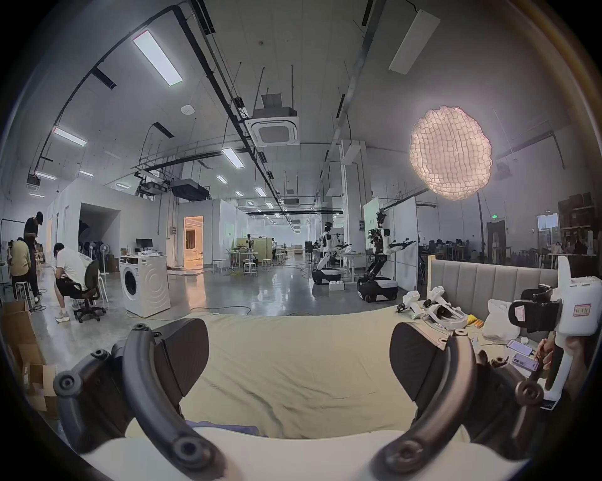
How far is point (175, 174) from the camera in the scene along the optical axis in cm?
600.2

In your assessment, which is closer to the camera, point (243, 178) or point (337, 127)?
point (337, 127)

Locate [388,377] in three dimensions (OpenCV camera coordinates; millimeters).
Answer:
(329, 516, 490)

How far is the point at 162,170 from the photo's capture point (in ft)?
18.34

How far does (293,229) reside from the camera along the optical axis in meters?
7.87

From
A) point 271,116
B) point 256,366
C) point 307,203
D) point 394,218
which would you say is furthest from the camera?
point 307,203

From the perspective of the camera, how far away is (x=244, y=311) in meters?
2.54

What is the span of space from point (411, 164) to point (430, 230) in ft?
30.07

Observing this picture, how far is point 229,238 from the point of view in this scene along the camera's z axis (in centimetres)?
730.9

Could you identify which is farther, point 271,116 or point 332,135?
point 332,135

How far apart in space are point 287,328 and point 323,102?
225.39 inches

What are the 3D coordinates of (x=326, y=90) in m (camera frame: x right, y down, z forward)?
(0.700, -4.172, 3.712)

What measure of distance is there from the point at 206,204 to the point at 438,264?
25.856ft

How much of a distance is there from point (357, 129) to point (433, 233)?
276.77 inches

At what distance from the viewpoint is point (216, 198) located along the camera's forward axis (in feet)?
23.98

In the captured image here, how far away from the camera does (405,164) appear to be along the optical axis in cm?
685.9

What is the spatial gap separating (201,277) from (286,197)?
524.1 centimetres

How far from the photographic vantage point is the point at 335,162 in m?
7.08

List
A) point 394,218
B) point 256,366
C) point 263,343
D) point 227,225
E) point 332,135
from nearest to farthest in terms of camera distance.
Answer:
point 256,366 < point 263,343 < point 394,218 < point 332,135 < point 227,225

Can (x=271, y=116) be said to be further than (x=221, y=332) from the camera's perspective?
Yes

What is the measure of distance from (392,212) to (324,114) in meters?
3.85

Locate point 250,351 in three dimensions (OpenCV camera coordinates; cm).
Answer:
(-24.7, 52.9, 72.7)

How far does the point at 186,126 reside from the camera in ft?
14.62
